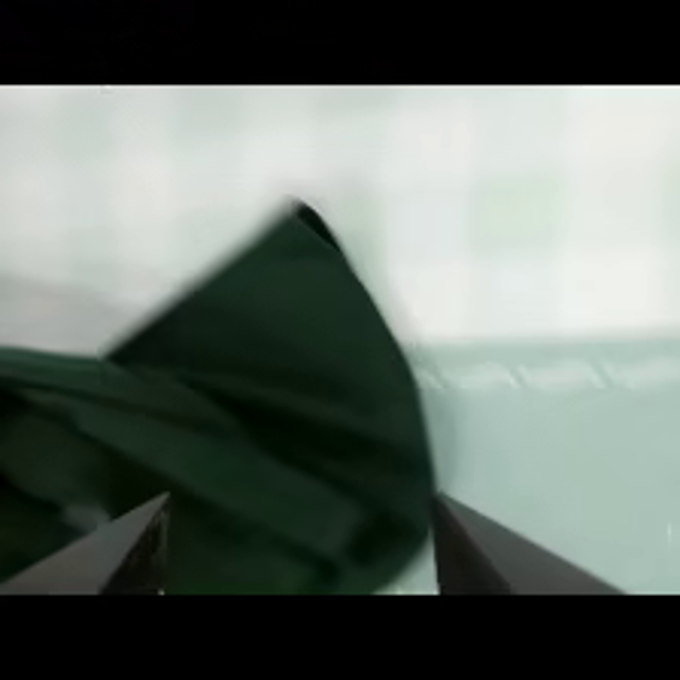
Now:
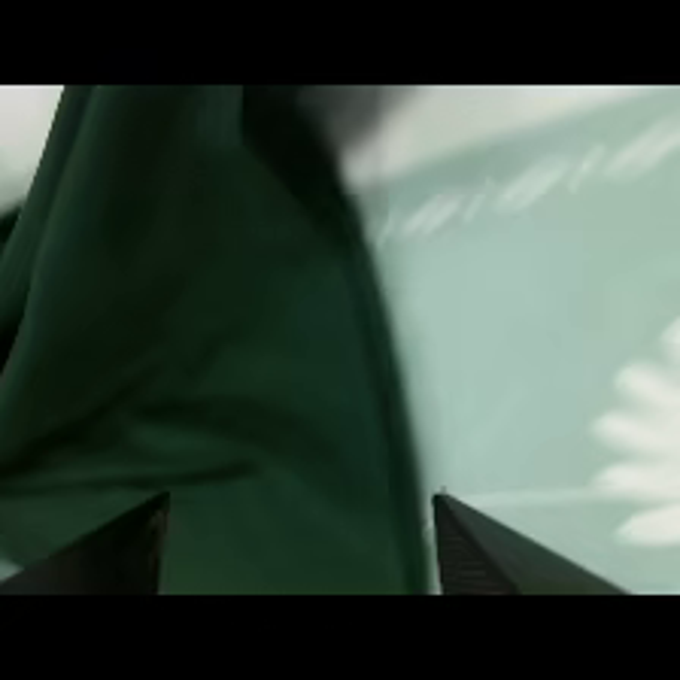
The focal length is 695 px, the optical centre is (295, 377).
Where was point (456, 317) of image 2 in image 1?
[630, 439]
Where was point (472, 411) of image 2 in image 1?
[622, 523]
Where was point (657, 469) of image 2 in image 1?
out of view
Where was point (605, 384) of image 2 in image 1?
out of view
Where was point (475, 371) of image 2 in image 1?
[635, 489]
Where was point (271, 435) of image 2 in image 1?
[413, 506]
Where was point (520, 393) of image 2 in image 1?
[674, 516]
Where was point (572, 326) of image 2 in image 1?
out of view
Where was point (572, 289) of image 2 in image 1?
out of view
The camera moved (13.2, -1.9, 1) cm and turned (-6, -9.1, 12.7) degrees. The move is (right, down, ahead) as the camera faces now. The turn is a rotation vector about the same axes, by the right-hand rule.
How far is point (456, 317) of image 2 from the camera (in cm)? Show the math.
Match in image 1: (630, 439)
Lens distortion: small
With the camera's turn undone = (630, 439) rotated by (6, 9.1, -12.7) degrees = (776, 273)
Parallax in x = 776 - 456 = 320 px
Pixels from centre = 776 - 295 = 481 px
Depth = (focal length * move right - pixels from centre * move ahead) / parallax = (695 * 13.2 - 481 * 1) / 320 = (9174 - 481) / 320 = 8693 / 320 = 27.2 cm
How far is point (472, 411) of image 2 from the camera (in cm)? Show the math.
Match in image 1: (622, 523)
Lens distortion: small
With the camera's turn undone = (622, 523) rotated by (6, 9.1, -12.7) degrees = (782, 365)
Parallax in x = 782 - 472 = 310 px
Pixels from centre = 782 - 295 = 487 px
Depth = (focal length * move right - pixels from centre * move ahead) / parallax = (695 * 13.2 - 487 * 1) / 310 = (9174 - 487) / 310 = 8687 / 310 = 28.0 cm
